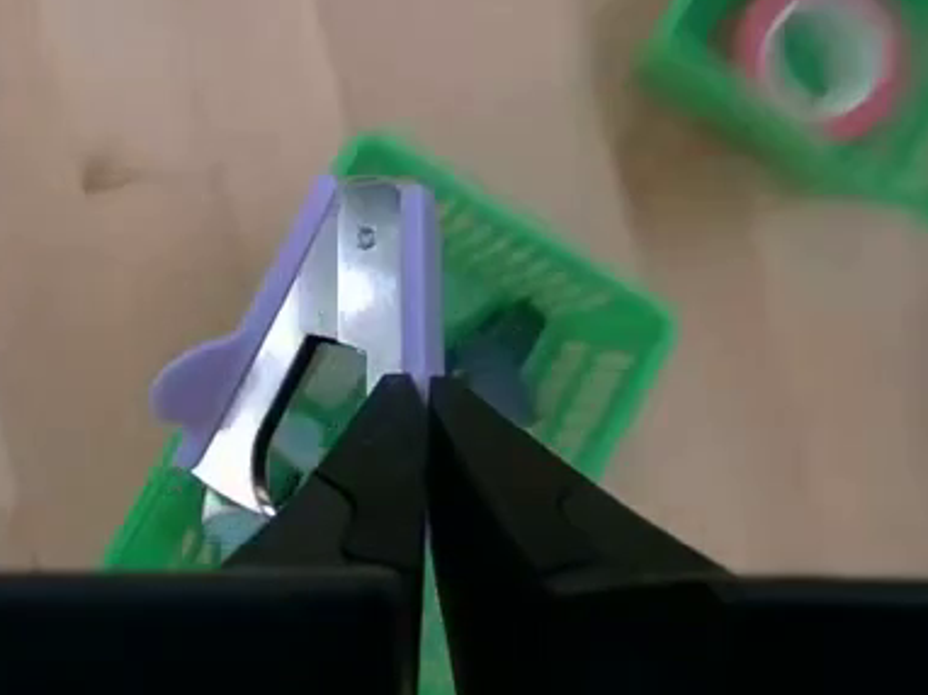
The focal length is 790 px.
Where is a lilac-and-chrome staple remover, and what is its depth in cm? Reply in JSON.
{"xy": [348, 285], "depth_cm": 12.1}
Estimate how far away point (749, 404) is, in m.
0.296
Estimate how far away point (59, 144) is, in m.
0.270
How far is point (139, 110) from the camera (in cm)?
27.3
